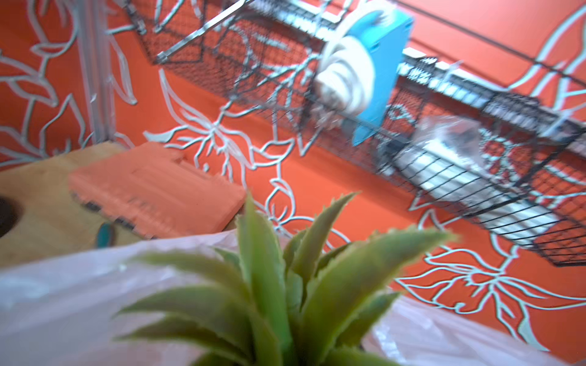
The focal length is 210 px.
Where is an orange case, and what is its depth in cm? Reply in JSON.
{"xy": [143, 187], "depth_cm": 38.3}
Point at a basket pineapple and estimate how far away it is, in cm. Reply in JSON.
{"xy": [287, 308], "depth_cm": 7.1}
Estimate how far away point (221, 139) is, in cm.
47.1
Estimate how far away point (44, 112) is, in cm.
43.6
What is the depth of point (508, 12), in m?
0.264
